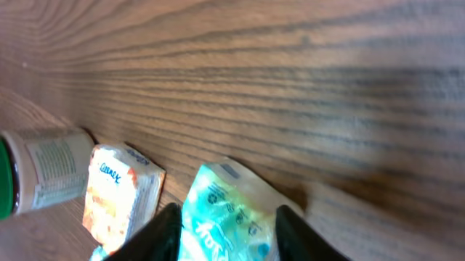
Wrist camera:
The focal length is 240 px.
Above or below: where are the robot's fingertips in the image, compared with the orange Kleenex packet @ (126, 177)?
The robot's fingertips appear below the orange Kleenex packet @ (126, 177) in the image.
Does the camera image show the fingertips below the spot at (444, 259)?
No.
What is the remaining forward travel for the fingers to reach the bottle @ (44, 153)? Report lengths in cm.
Estimated 8.3 centimeters.
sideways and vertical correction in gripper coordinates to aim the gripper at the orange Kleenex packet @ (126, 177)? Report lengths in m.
In the tool frame, pointing the fingers straight at the orange Kleenex packet @ (126, 177) calls for a shift of 0.068 meters left and 0.021 meters down.
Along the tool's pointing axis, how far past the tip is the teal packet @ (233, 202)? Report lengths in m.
Something like 0.013 meters.
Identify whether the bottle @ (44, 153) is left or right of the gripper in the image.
Left, as far as I can tell.
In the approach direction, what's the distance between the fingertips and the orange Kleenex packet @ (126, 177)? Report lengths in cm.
Approximately 5.4 centimeters.
